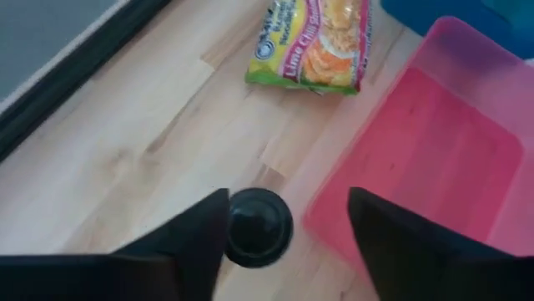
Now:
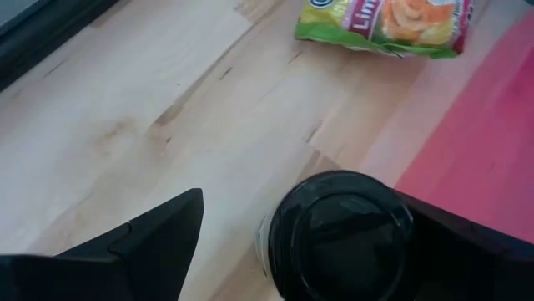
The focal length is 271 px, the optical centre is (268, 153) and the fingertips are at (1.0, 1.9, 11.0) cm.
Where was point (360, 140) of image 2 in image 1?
[295, 155]
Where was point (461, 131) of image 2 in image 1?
[370, 144]
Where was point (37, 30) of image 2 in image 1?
[55, 89]
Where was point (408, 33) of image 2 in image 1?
[323, 78]
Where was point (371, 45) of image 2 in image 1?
[300, 86]
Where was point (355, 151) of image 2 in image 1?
[291, 163]
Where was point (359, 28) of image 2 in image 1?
[289, 75]
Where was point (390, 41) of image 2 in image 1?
[312, 83]
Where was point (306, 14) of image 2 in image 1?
[253, 65]
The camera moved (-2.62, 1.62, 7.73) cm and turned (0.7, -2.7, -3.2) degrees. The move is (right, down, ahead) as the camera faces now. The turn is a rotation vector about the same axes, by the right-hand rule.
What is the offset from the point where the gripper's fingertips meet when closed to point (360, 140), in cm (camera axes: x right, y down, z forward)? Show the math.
Match in image 1: (295, 155)
Lens distortion: small
With the camera's turn undone = (295, 155) rotated by (-0.7, 2.7, 3.2) degrees = (308, 160)
Shift in x = 308 - 360 = -52 px
Pixels from centre = 308 - 268 = 40 px
Depth = (focal length * move right - pixels from centre * move ahead) / shift = (271 * (-2.62) - 40 * 7.73) / (-52) = (-710.02 - 309.2) / (-52) = -1019.22 / (-52) = 19.6 cm
Right of the camera = (x - centre x) * depth / focal length = (360 - 268) * 19.6 / 271 = 6.7 cm
Down from the camera = (y - centre y) * depth / focal length = (140 - 153) * 19.6 / 271 = -0.9 cm
From the fingertips = (right, down, depth) - fingertips = (6.7, -0.9, 19.6) - (1.0, 1.9, 11.0) = (5.7, -2.8, 8.6) cm
Would closing now pinch that exact spot? no
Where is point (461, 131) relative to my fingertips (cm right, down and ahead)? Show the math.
Match in image 1: (370, 144)
Lens distortion: small
With the camera's turn undone = (370, 144) rotated by (-0.7, 2.7, 3.2) degrees = (385, 153)
Shift in x = 385 - 461 = -76 px
Pixels from centre = 385 - 268 = 117 px
Depth = (focal length * move right - pixels from centre * move ahead) / shift = (271 * (-2.62) - 117 * 7.73) / (-76) = (-710.02 - 904.41) / (-76) = -1614.43 / (-76) = 21.2 cm
Right of the camera: about 15.3 cm
Down from the camera: about -1.7 cm
From the fingertips = (right, down, depth) - fingertips = (15.3, -1.7, 21.2) - (1.0, 1.9, 11.0) = (14.3, -3.6, 10.2) cm
Would closing now pinch that exact spot? no
